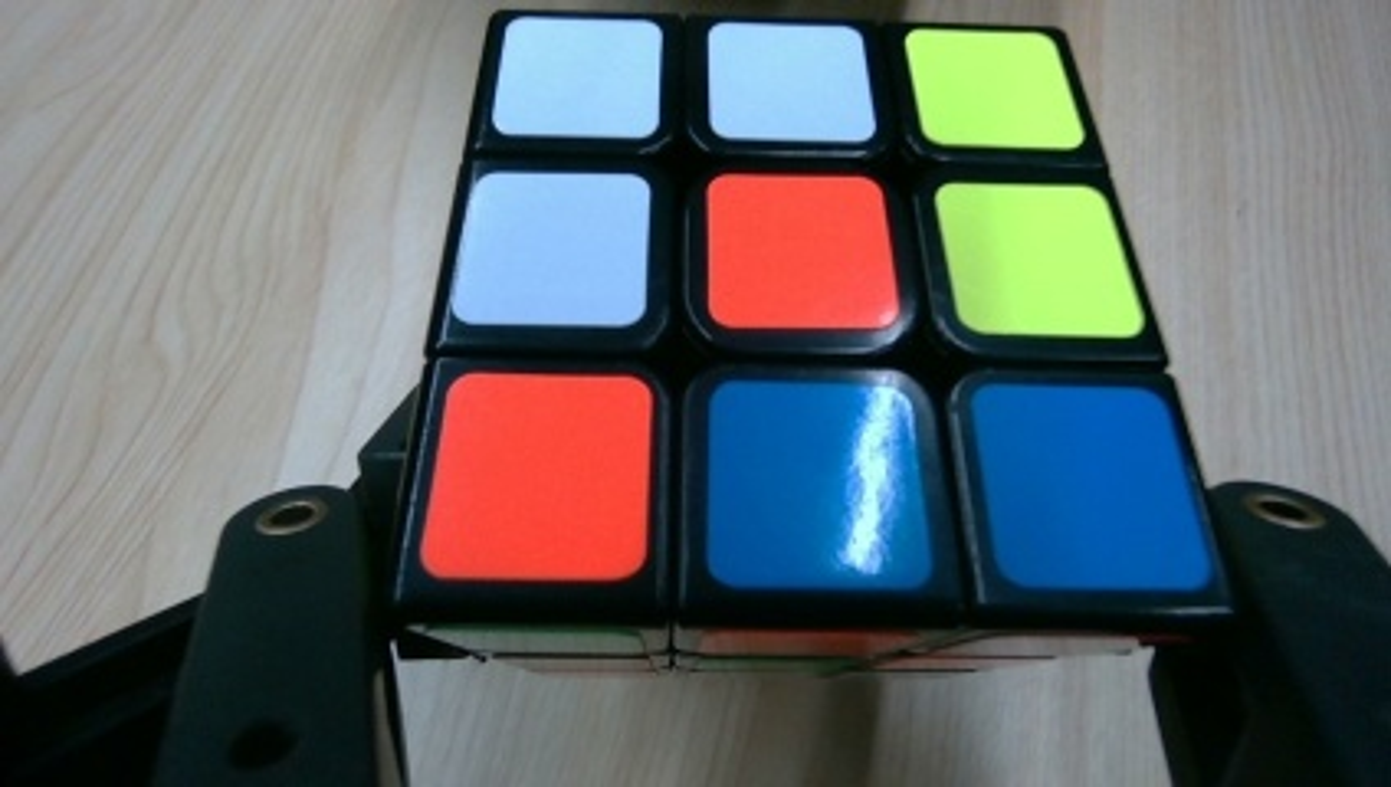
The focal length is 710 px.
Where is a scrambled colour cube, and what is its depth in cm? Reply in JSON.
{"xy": [805, 309], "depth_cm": 7.0}
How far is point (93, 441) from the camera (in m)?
0.150
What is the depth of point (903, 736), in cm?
11.9
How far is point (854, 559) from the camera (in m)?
0.059
